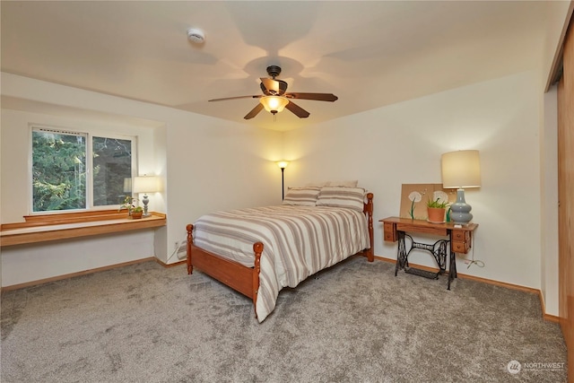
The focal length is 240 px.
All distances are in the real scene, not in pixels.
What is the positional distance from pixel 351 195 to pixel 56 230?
3.59 metres

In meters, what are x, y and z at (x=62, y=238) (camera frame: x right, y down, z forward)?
(-2.48, 0.52, 2.69)

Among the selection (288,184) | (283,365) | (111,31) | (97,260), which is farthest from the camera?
(288,184)

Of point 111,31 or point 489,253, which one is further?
point 489,253

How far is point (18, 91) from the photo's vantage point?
2.48m

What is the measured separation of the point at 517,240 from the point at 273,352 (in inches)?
109

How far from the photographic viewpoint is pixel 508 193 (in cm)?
264

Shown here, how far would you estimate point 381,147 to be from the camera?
3645 millimetres

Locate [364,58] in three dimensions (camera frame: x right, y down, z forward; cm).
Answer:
(71, -122, 223)

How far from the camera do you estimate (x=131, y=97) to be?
123 inches

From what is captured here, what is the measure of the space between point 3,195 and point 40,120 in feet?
3.19

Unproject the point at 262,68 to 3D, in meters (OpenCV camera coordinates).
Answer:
(-0.24, -1.21, 2.39)

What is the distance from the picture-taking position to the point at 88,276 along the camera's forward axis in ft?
10.3

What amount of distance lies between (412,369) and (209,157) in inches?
142

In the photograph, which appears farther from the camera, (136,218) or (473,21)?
(136,218)

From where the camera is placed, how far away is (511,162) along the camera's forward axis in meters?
2.62

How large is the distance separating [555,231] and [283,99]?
98.6 inches

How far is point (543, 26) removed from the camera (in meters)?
1.82

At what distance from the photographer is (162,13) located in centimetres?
164

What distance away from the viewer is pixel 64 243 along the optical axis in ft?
10.2

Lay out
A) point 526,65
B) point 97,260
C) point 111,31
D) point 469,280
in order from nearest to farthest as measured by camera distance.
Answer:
point 111,31 < point 526,65 < point 469,280 < point 97,260

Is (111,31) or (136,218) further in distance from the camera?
(136,218)

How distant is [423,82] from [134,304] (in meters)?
3.86
